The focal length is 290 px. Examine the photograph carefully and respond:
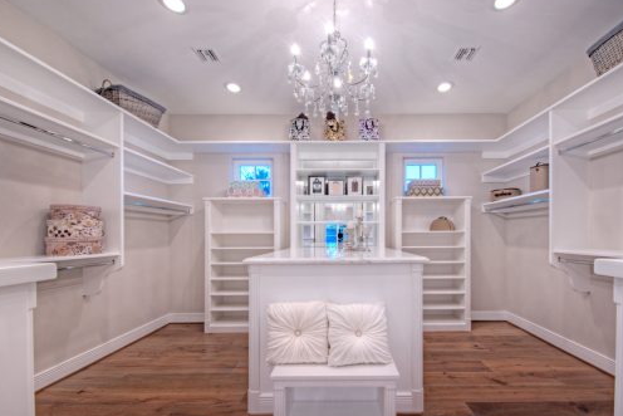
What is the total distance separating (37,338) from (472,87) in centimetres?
462

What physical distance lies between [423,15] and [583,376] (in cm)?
314

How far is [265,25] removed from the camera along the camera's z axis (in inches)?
94.3

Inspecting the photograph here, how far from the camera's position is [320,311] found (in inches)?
67.3

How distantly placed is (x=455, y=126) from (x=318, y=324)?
11.4ft

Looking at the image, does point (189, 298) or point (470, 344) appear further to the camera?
point (189, 298)

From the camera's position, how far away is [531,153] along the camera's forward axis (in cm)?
275

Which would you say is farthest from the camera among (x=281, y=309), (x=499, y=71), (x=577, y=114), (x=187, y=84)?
(x=187, y=84)

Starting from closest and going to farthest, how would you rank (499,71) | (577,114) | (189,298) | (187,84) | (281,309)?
(281,309), (577,114), (499,71), (187,84), (189,298)

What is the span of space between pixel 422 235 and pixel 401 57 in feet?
7.28

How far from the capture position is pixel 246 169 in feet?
13.7

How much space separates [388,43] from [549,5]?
3.77ft

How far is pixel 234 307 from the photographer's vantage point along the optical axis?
369 centimetres

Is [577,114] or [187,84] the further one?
[187,84]

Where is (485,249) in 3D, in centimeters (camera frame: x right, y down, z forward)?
(238, 57, 370)

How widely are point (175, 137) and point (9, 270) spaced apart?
148 inches

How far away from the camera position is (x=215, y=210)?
155 inches

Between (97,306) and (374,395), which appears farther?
(97,306)

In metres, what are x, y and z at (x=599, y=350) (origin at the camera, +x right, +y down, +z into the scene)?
(2.53, 1.25, 2.25)

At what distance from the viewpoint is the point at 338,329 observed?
163cm

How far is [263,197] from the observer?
379 centimetres

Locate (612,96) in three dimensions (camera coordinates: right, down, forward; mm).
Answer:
(2315, -852, 2064)

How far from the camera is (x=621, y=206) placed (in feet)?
6.90
